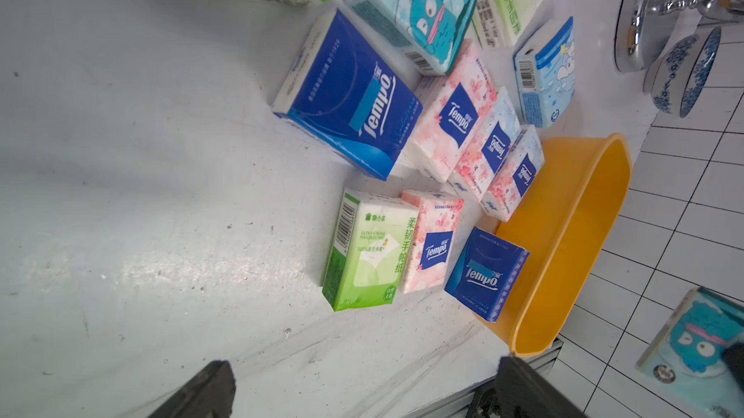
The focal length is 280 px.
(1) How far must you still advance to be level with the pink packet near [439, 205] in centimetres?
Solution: 12.4
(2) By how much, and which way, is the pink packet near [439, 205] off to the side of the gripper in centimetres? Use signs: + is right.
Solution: 6.4
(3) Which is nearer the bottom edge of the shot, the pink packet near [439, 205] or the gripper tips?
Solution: the gripper tips
